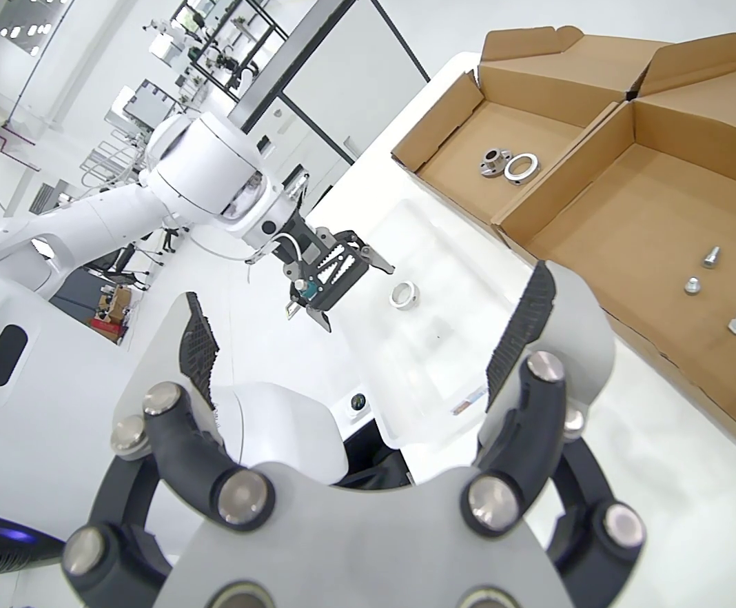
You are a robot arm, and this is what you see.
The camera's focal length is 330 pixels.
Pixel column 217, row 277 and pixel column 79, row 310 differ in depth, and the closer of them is pixel column 217, row 277.
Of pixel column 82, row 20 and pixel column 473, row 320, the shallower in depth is pixel column 473, row 320.
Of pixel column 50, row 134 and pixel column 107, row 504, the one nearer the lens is pixel column 107, row 504.
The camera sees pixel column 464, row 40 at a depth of 6.4 ft.
